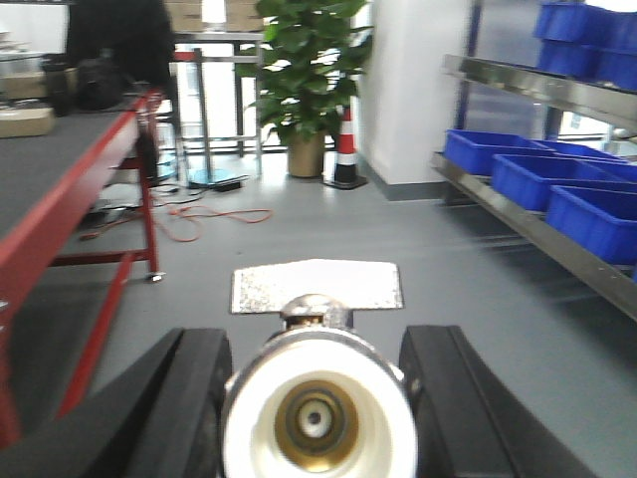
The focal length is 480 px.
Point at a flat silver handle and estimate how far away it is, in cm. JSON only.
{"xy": [316, 286], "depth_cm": 26.0}
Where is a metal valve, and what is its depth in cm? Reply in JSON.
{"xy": [318, 422], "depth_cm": 10.6}
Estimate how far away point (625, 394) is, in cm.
156.9
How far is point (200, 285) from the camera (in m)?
2.172
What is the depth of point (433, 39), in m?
2.761
